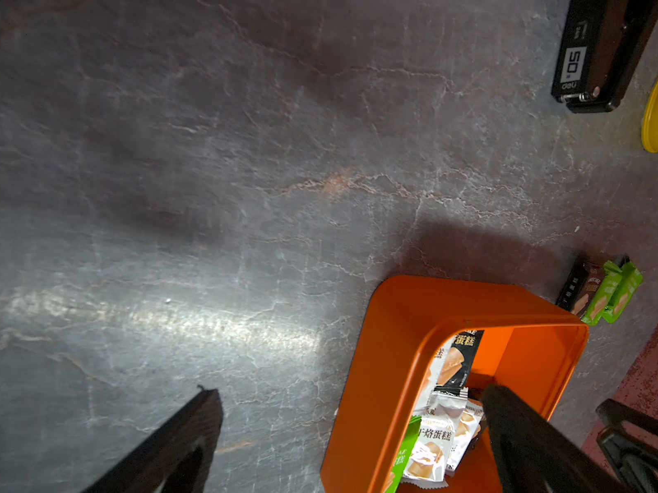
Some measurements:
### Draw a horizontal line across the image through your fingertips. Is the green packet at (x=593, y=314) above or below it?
Above

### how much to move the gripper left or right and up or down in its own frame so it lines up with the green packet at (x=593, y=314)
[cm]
Right 29.6 cm, down 13.8 cm

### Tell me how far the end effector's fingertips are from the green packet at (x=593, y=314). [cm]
38.7 cm

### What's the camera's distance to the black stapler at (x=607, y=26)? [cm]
17.4 cm

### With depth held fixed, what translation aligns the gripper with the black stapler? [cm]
Right 15.9 cm, up 12.4 cm

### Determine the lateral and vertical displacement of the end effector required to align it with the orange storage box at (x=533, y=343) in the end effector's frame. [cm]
Right 17.4 cm, down 11.3 cm

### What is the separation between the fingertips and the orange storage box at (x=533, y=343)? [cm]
24.9 cm

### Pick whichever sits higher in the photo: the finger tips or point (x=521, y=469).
The finger tips

